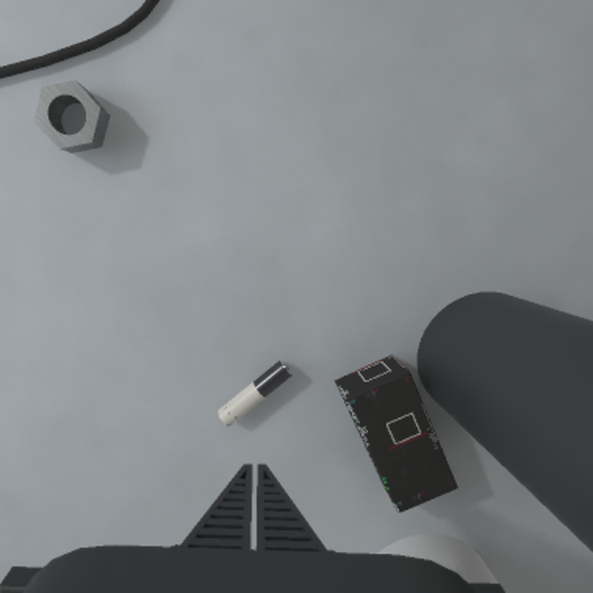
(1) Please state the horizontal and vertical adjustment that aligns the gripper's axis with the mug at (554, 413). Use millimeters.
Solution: 95 millimeters right and 30 millimeters up.
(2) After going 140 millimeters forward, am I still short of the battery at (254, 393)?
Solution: nope
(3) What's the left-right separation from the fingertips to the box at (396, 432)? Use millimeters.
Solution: From here, 70 millimeters right.
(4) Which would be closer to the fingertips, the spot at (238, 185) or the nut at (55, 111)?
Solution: That would be the spot at (238, 185).
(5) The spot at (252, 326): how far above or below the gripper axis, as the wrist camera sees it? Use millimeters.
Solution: 33 millimeters up in the wrist view.
